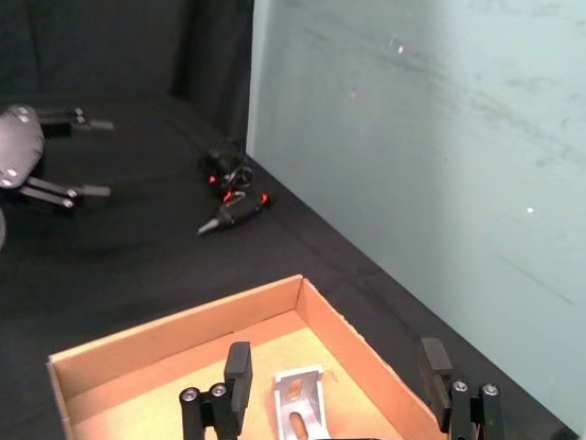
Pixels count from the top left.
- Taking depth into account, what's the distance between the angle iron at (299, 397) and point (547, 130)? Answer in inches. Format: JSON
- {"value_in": 19.4}
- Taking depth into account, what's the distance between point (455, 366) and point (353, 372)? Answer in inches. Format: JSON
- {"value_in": 4.1}
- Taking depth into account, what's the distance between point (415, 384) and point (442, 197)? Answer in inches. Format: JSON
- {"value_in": 16.9}
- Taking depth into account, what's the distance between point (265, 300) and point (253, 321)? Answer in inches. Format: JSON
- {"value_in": 0.9}
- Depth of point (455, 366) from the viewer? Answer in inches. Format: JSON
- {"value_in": 14.8}
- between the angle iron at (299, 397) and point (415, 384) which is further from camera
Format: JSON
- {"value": "point (415, 384)"}
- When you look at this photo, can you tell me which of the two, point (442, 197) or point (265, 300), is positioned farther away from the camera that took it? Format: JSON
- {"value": "point (442, 197)"}
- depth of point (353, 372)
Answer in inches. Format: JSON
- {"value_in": 13.5}
